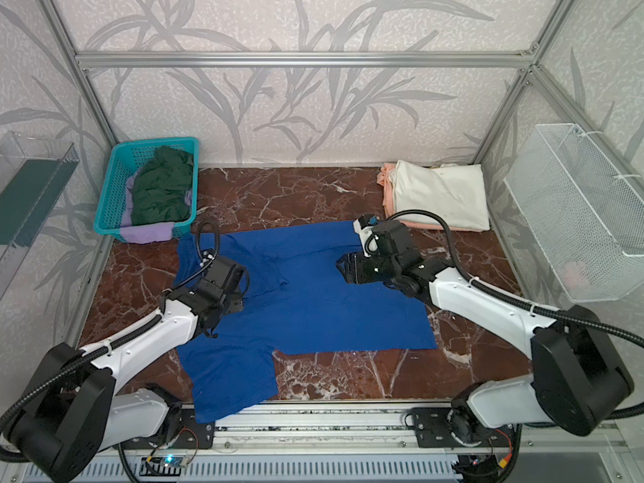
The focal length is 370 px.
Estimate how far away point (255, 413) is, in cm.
78.2
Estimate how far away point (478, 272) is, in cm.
99.3
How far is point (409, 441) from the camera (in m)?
0.741
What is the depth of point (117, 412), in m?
0.515
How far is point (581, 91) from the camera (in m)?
0.854
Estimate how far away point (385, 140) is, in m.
1.220
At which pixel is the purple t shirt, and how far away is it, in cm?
(142, 234), 94.5 cm
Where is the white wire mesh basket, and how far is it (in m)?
(592, 246), 0.789 m
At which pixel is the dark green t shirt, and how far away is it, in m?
(161, 187), 1.087 m
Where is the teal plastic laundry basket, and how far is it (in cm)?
(124, 157), 117.7 cm
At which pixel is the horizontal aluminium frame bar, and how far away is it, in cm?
(494, 59), 96.6 cm
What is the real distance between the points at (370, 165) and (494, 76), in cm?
43.7
